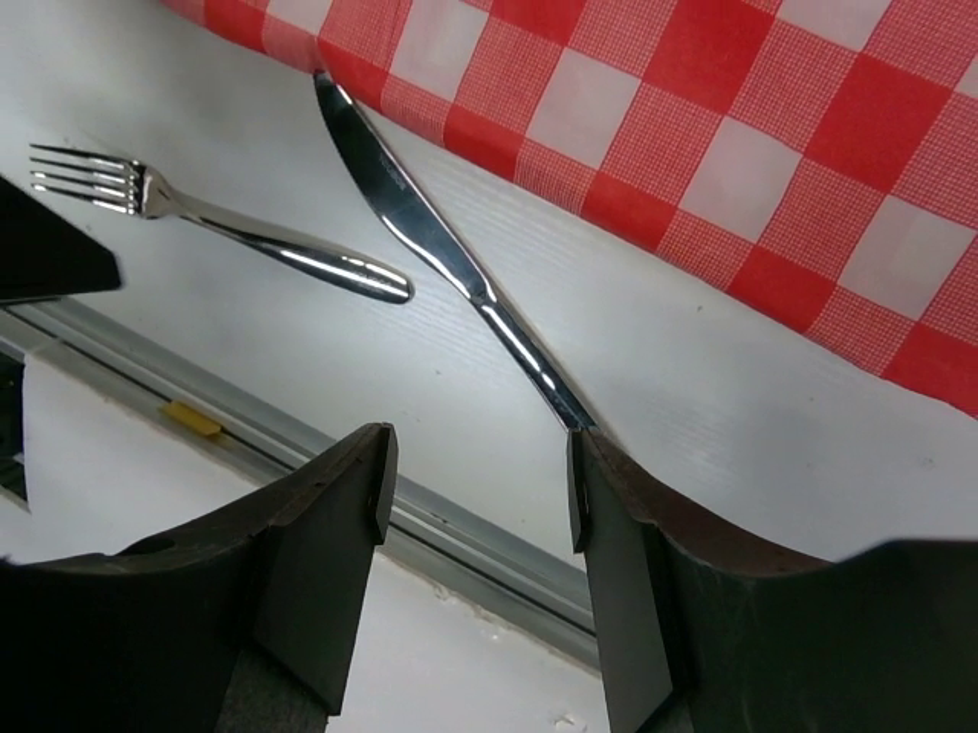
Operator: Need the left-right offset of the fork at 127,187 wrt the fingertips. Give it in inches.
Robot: left: 7.0
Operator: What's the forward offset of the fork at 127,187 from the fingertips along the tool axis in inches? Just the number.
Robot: 6.6
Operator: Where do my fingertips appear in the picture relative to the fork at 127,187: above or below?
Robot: below
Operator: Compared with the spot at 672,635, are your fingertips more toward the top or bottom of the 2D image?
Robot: top
